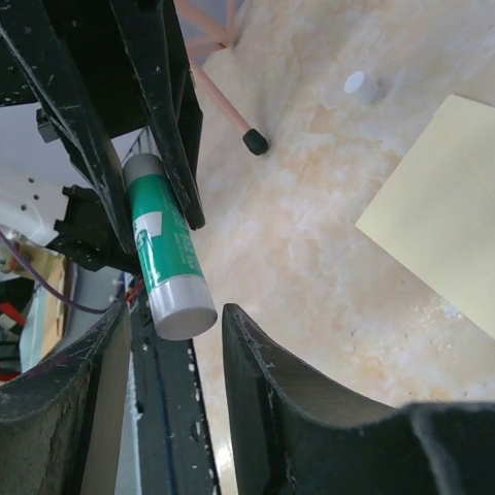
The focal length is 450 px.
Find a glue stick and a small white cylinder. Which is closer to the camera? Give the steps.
Glue stick: pixel (180, 299), depth ≈ 13.1 cm
Small white cylinder: pixel (360, 87), depth ≈ 35.6 cm
Depths: 13.1 < 35.6
Answer: glue stick
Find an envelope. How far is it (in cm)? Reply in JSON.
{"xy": [493, 213], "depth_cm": 25.7}
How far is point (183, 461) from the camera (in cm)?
43.0
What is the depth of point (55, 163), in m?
0.85
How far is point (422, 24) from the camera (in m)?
0.34
